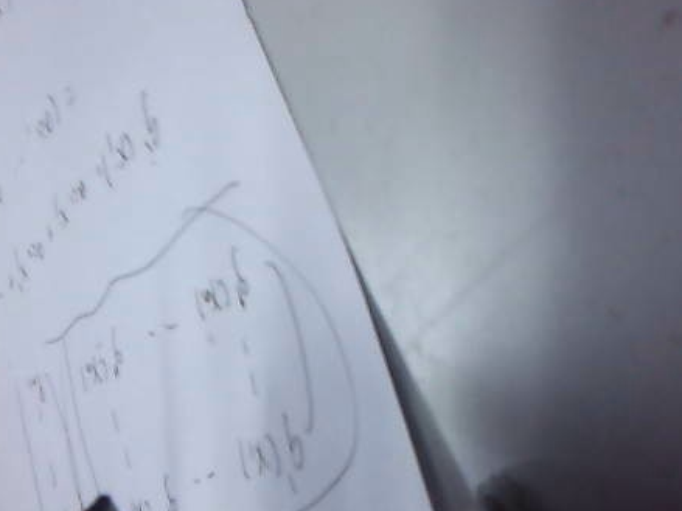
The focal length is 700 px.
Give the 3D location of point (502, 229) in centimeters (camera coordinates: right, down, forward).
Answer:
(2.3, -0.4, 9.9)

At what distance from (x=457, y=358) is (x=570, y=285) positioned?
0.87 inches

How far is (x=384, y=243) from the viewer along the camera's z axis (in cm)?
11.4

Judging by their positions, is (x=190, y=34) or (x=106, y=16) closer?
(x=190, y=34)

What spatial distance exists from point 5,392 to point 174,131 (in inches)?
4.71

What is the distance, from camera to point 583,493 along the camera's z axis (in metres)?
0.095

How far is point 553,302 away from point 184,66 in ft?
0.301

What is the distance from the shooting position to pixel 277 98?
127mm

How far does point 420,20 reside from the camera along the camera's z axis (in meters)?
0.105

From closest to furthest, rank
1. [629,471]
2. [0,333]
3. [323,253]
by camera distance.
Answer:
[629,471] < [323,253] < [0,333]

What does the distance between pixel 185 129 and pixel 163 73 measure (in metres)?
0.014

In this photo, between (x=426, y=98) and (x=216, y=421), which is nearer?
(x=426, y=98)

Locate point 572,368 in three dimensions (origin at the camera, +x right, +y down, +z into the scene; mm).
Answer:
(31, 15, 94)

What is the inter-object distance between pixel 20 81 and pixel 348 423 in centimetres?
13.9

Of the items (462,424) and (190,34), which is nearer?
(462,424)

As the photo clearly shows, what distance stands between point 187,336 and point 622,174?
0.100 m

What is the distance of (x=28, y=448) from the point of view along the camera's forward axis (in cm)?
21.4

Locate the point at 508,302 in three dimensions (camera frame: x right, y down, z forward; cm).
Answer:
(2.4, 0.7, 9.9)

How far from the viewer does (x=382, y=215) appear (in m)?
0.113

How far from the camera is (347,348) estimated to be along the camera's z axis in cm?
12.2

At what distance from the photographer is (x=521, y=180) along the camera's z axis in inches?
3.77

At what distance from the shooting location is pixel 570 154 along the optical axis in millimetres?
91

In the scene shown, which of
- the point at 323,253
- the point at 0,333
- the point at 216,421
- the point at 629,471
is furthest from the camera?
the point at 0,333
